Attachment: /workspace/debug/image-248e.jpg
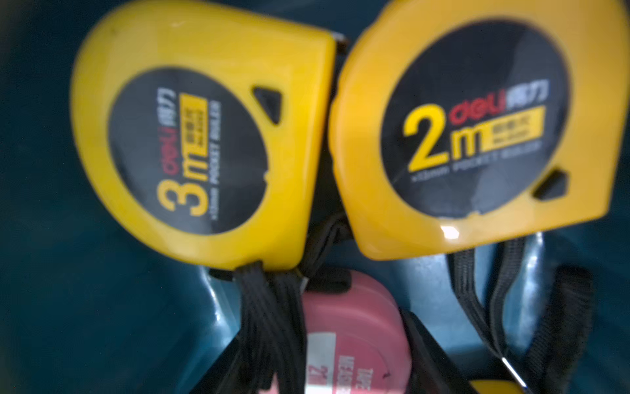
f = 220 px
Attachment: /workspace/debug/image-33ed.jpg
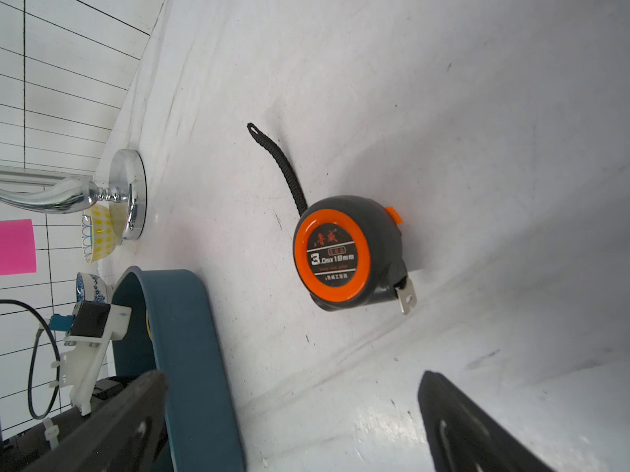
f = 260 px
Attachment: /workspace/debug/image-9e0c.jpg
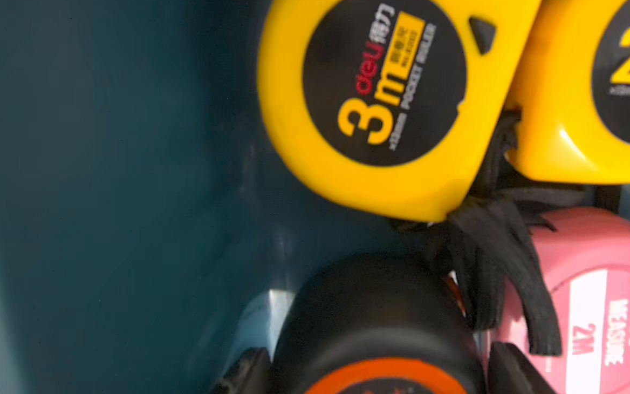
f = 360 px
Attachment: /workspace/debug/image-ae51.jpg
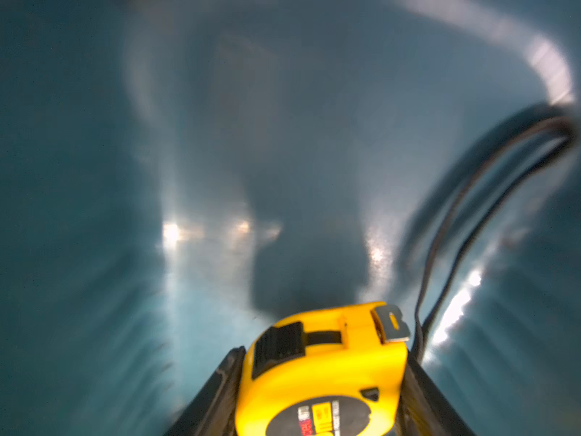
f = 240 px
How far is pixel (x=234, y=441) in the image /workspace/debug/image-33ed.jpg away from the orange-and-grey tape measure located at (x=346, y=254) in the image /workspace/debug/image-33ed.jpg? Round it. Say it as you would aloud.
Twenty-three centimetres.
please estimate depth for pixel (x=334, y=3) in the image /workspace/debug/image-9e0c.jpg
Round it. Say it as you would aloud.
Six centimetres.
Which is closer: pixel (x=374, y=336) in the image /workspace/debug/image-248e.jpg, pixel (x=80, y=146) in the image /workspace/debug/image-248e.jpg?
Pixel (x=80, y=146) in the image /workspace/debug/image-248e.jpg.
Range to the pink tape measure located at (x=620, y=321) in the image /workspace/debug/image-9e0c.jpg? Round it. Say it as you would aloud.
Nine centimetres.
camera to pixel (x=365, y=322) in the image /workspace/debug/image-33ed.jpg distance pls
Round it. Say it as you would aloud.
Sixteen centimetres.
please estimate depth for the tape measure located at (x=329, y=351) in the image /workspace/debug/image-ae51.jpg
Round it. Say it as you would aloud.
Seven centimetres.
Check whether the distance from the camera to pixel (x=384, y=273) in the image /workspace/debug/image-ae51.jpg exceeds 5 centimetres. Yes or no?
Yes.
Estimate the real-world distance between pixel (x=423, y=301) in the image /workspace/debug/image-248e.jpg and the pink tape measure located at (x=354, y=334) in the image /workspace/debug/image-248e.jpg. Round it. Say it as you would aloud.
Three centimetres.
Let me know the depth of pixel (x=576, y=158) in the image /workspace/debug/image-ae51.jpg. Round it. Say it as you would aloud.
Eight centimetres.
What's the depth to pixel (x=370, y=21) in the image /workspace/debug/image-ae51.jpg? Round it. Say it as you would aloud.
Seven centimetres.
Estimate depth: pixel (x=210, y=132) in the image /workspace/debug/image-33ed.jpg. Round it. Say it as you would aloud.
Twenty-seven centimetres.
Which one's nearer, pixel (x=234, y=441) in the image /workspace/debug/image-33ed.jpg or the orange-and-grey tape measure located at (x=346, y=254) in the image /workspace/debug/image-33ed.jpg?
The orange-and-grey tape measure located at (x=346, y=254) in the image /workspace/debug/image-33ed.jpg.
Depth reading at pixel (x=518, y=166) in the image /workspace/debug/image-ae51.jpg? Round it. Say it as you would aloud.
Eight centimetres.
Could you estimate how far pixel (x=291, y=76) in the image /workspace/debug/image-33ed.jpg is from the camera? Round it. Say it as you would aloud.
Twenty centimetres.
